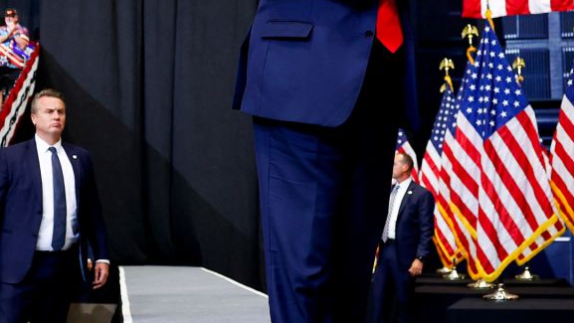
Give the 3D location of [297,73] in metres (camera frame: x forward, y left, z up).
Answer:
(2.04, -0.02, 0.19)

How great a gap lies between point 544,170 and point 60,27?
21.0 ft

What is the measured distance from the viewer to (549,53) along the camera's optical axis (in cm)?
1550

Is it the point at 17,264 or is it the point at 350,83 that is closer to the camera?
the point at 350,83

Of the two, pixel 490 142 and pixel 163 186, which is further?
pixel 163 186

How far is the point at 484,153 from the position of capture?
26.7ft

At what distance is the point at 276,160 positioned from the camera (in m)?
2.10

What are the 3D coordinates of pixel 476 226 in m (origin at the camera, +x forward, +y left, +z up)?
(7.90, -1.55, -0.53)

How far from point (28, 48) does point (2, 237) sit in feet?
24.7

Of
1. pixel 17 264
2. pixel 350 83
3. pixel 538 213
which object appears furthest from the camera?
pixel 538 213

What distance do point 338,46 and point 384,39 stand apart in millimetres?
110

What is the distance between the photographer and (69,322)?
10456mm

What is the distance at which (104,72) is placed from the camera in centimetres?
1170

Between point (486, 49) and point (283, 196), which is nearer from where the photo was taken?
point (283, 196)

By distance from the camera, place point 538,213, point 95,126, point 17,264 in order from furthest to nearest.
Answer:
point 95,126 > point 538,213 > point 17,264

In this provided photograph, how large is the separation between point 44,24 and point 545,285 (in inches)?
267

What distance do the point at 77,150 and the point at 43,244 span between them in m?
0.48

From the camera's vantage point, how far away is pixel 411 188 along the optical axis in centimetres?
858

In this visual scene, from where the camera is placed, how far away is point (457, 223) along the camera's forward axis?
367 inches

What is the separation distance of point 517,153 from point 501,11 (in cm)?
224

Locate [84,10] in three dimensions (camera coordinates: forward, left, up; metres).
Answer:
(11.69, 2.47, 1.84)

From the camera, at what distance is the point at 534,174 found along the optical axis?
7.88 m

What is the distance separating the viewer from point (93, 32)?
11.7 m
